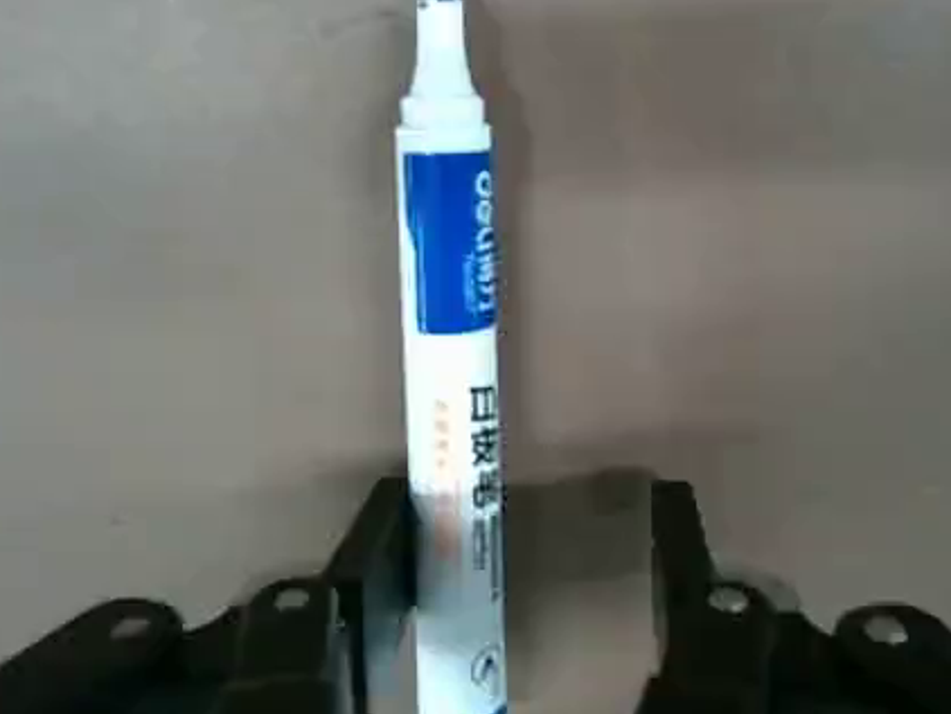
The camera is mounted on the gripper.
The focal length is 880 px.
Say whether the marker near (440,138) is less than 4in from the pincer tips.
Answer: yes
